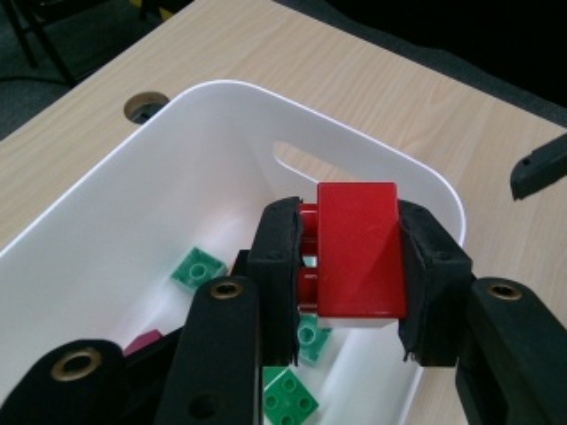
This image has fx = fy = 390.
What's the depth of the red brick located at <358, 248> in this frame? -> ~90 mm
What's the depth of the surface at <495, 271> in this frame? -> ~338 mm
What's the depth of the surface at <186, 177> in this frame? -> ~275 mm
